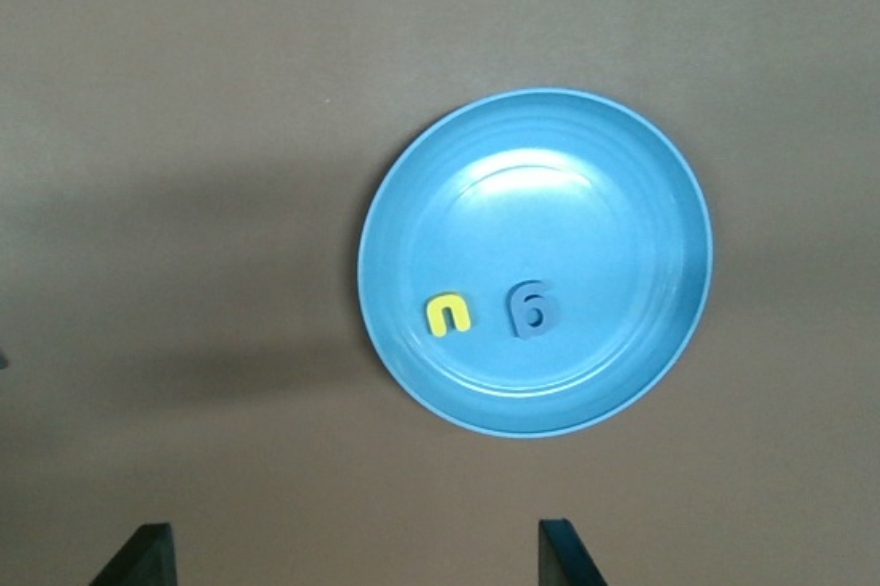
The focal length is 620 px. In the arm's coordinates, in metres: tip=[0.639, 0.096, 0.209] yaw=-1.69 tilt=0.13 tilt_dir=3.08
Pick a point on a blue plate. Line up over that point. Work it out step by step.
Blue plate: pixel (587, 206)
Where the gripper would land: (373, 330)
Error right in the image ≈ 0.123 m
Error up in the image ≈ 0.066 m
Image right, in the arm's axes = (cos(yaw), sin(yaw)) = (cos(-1.69), sin(-1.69)) = (-0.119, -0.993)
Image up, in the arm's axes = (-sin(yaw), cos(yaw)) = (0.993, -0.119)
Move = error right · image right + error up · image up = 0.123 · (-0.119, -0.993) + 0.066 · (0.993, -0.119) = (0.051, -0.130) m
New position = tip + move = (0.639, 0.096) + (0.051, -0.130) = (0.690, -0.034) m
Distance to move = √(0.051² + (-0.130)²) = 0.140 m
Lined up before the move (within 0.02 m)? 0.140 ≥ 0.02, so no
